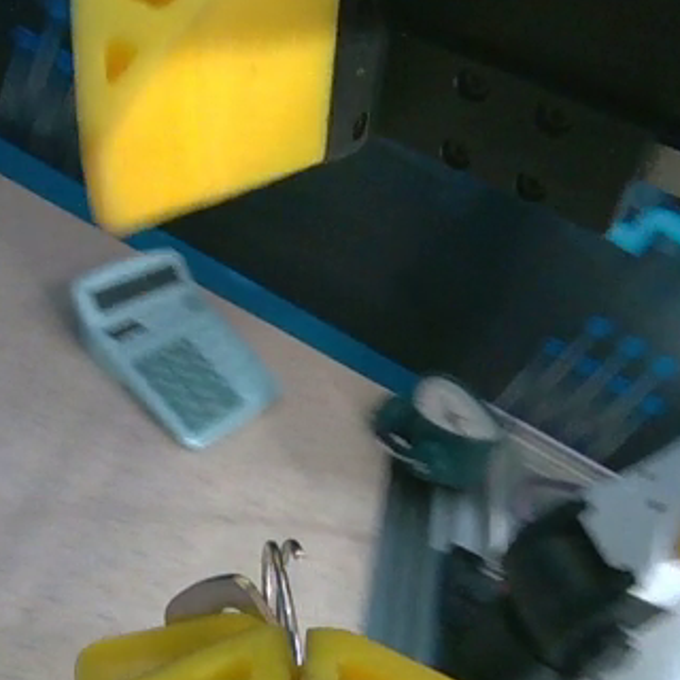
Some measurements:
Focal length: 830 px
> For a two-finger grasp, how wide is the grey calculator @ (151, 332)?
Around 6.0 in across.
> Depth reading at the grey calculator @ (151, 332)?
Maybe 23.8 in.
